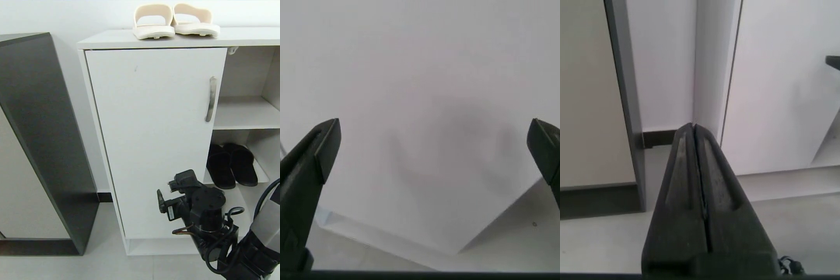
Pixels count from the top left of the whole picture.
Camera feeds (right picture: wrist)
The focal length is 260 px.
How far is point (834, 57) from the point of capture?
1.404ft

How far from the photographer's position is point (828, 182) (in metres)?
0.744

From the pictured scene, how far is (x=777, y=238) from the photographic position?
637 mm

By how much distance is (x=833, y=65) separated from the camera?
1.419 feet

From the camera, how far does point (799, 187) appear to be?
2.379 ft
